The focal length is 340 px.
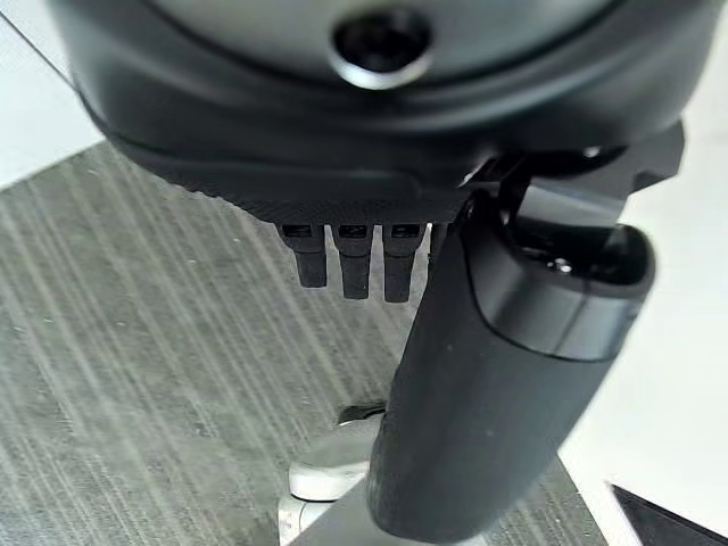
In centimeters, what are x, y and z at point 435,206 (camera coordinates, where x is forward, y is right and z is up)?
(7.2, 1.1, 1.7)

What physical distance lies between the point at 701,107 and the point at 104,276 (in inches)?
26.27

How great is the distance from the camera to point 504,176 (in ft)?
0.188

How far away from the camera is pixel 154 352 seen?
0.504m

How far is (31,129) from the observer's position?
0.473 m

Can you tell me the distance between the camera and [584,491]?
21.68 inches

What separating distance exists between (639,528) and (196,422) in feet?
2.037

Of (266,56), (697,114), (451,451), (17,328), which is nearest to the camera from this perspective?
(266,56)

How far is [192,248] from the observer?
0.530 meters

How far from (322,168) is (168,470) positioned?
599 millimetres

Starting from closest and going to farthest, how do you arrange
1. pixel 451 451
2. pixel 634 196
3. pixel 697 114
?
pixel 451 451 < pixel 697 114 < pixel 634 196

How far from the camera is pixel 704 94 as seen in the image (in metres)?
0.174

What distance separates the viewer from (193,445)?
1.650 feet

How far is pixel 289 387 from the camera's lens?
0.528 m

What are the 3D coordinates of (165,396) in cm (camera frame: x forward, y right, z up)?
(50.0, -31.1, -15.8)

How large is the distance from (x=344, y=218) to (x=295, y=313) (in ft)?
1.544

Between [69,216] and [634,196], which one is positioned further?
[69,216]

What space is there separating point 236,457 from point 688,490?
54.8cm

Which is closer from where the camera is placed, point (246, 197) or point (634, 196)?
point (246, 197)

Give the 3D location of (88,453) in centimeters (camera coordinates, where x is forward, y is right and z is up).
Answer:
(48.0, -40.9, -23.2)

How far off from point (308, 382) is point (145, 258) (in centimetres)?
31.0

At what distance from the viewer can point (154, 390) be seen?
19.63 inches

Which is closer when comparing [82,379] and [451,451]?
[451,451]
